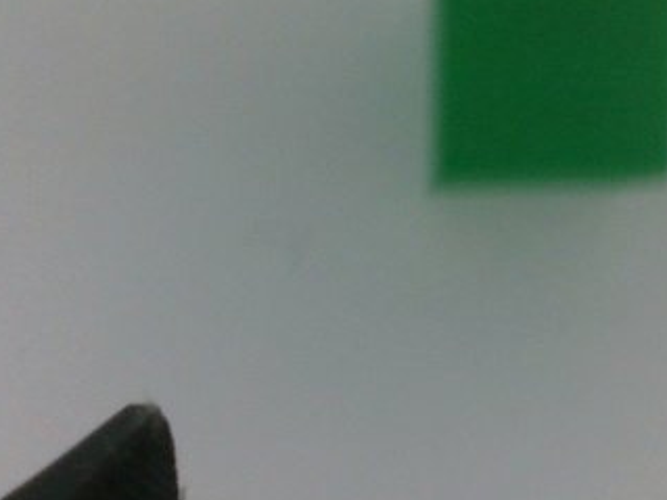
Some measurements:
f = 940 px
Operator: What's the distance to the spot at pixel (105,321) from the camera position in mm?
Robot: 245 millimetres
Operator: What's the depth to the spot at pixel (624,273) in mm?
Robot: 237 millimetres
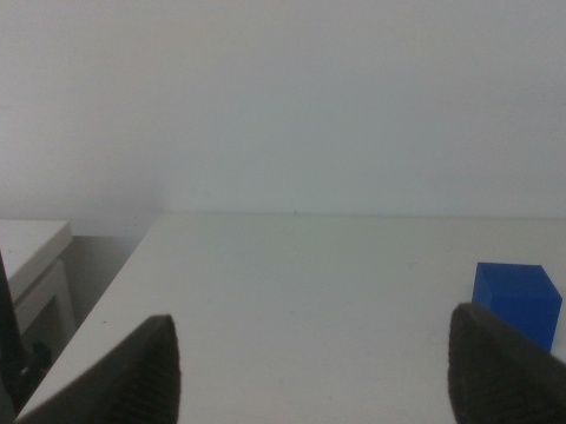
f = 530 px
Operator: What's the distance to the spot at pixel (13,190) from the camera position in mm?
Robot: 705 millimetres
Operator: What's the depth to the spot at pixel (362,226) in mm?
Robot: 642 millimetres
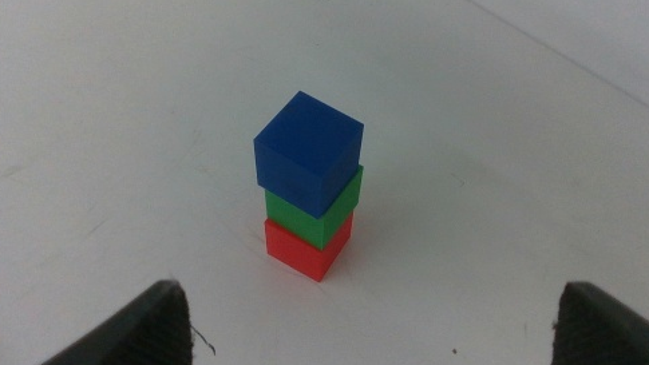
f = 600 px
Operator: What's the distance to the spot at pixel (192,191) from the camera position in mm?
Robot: 519 millimetres
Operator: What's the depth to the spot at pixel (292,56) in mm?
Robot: 619 millimetres
